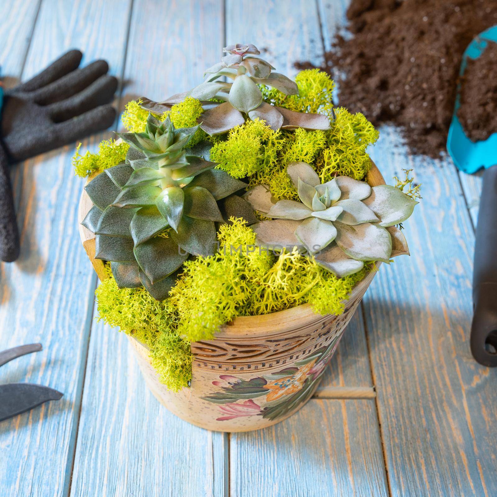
> The terracotta pot @ x=250, y=360 to the pale white succulent rosette @ x=333, y=220, how far?
A: 0.195 metres
B: 0.037 metres
C: 0.113 metres
D: 0.065 metres
C
> Looking at this photo, what's the depth of the green succulent rosette @ x=159, y=207?
A: 0.138 metres
B: 0.477 metres
C: 0.257 metres
B
> Checking: how far is the reindeer moss clump @ x=148, y=328 from my camera right now?
A: 0.233 metres
B: 0.505 metres
B
> Tell me the distance between the camera and the small succulent plant @ x=241, y=95.
A: 0.294 metres
B: 0.542 metres
B
> Say how far the reindeer moss clump @ x=148, y=328 is from the small succulent plant @ x=241, y=95.
A: 0.271 metres
B: 0.181 metres
C: 0.122 metres
D: 0.081 metres
B
> I want to know how far the pot rim is from the camera.
A: 1.921 metres
B: 0.963 metres
C: 0.242 metres
D: 0.483 metres
D
